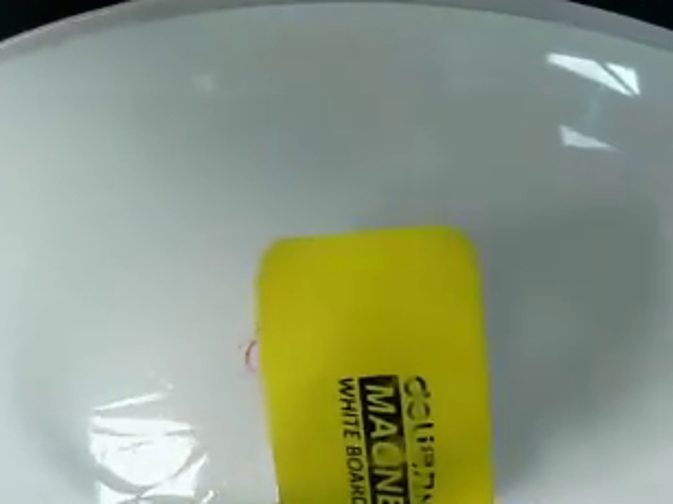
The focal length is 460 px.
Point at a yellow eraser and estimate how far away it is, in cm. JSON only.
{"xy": [369, 314], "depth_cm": 9.7}
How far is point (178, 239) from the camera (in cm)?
15.8
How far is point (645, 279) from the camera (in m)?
0.174
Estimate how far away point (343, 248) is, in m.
0.099
